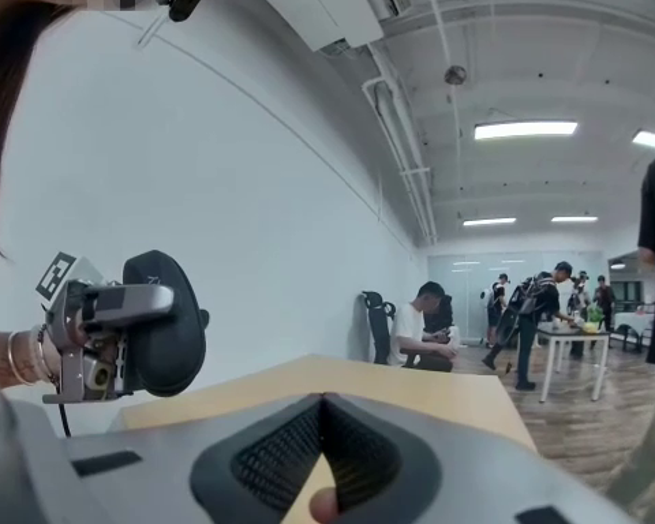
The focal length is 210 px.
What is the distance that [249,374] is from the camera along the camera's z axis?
79.2 cm

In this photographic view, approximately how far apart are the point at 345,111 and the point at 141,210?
2253 millimetres

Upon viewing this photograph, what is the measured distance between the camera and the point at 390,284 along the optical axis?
2796mm

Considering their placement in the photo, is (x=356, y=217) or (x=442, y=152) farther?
(x=442, y=152)

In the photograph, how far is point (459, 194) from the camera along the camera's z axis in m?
4.37

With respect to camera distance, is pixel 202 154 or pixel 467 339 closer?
pixel 202 154

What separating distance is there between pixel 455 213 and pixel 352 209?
4.35m

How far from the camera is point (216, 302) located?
72.6 centimetres

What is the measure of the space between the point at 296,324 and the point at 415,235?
4748mm

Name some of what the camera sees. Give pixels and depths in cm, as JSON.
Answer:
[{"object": "case", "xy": [167, 322], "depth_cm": 14.9}]

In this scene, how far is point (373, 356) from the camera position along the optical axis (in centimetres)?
207.9

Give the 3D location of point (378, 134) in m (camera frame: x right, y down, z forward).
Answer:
(0.741, -1.883, 2.790)

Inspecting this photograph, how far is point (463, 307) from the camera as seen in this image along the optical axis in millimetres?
4429

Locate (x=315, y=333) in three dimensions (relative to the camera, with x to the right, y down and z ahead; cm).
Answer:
(-7.4, 45.5, 124.9)

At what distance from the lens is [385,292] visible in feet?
8.34

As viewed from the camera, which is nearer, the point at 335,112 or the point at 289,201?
the point at 289,201

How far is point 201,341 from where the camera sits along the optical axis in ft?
0.56

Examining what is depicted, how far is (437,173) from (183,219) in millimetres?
4585
